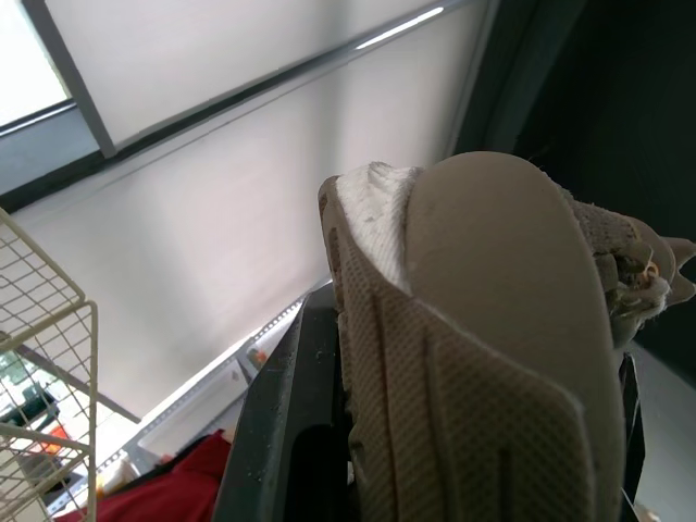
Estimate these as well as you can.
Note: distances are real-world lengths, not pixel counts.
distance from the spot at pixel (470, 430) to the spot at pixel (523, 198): 3.7cm.
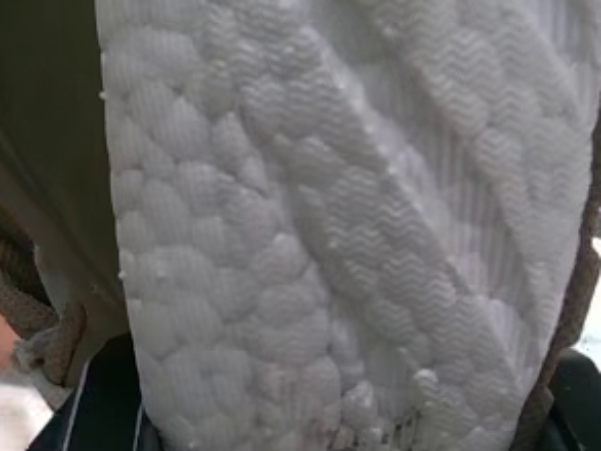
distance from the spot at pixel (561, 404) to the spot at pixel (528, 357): 0.6cm.
